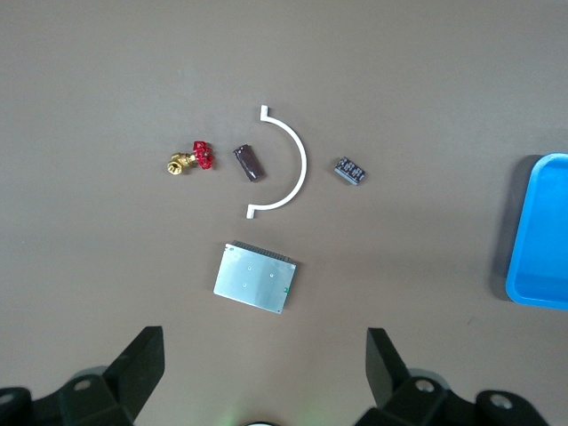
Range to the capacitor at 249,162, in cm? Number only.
60.5

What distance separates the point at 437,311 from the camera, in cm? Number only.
64.1

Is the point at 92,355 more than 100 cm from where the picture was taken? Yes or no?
no

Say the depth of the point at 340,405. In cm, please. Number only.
68.6

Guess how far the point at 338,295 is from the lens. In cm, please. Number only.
65.1

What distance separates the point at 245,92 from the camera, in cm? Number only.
60.8

